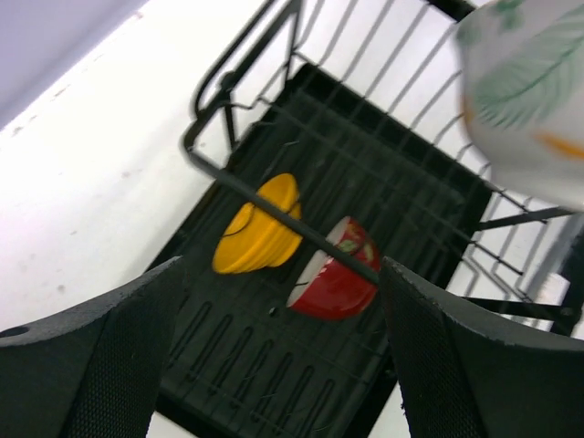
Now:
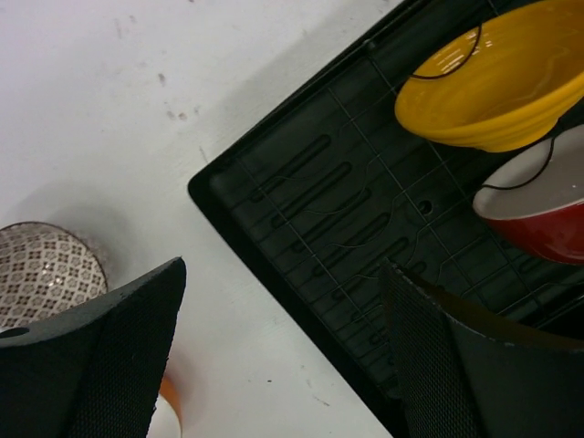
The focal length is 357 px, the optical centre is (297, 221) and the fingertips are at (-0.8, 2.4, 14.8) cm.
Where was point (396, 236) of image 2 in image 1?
[262, 341]
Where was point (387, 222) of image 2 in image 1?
[251, 332]
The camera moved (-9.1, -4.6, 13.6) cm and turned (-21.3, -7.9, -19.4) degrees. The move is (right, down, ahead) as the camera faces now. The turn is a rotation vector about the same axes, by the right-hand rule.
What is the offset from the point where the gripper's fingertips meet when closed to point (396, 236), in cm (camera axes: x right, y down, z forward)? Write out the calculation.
In image 1: (262, 341)
Lens distortion: small
Without the rotation = (262, 341) rotated by (21.3, 7.9, 19.4) degrees = (297, 197)
Disparity in x = 297 - 396 = -99 px
Pixels from centre = 297 - 297 = 0 px
Depth = (focal length · move right - pixels from centre · move ahead) / disparity = (357 · (-9.1) - 0 · 13.6) / (-99) = (-3248.7 - 0) / (-99) = -3248.7 / (-99) = 32.8 cm
Right of the camera = (x - centre x) · depth / focal length = (396 - 297) · 32.8 / 357 = 9.1 cm
Down from the camera = (y - centre y) · depth / focal length = (236 - 221) · 32.8 / 357 = 1.4 cm
From the fingertips = (right, down, depth) - fingertips = (9.1, 1.4, 32.8) - (-0.8, 2.4, 14.8) = (9.9, -1.0, 18.0) cm
Between the fingers? no
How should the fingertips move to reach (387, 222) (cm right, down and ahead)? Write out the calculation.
In image 1: (251, 332)
Lens distortion: small
Without the rotation = (251, 332) rotated by (21.3, 7.9, 19.4) degrees = (290, 185)
Disparity in x = 290 - 387 = -97 px
Pixels from centre = 290 - 297 = -7 px
Depth = (focal length · move right - pixels from centre · move ahead) / disparity = (357 · (-9.1) - (-7) · 13.6) / (-97) = (-3248.7 - (-95.2)) / (-97) = -3153.5 / (-97) = 32.5 cm
Right of the camera = (x - centre x) · depth / focal length = (387 - 297) · 32.5 / 357 = 8.2 cm
Down from the camera = (y - centre y) · depth / focal length = (222 - 221) · 32.5 / 357 = 0.1 cm
From the fingertips = (right, down, depth) - fingertips = (8.2, 0.1, 32.5) - (-0.8, 2.4, 14.8) = (9.0, -2.3, 17.7) cm
Between the fingers? no
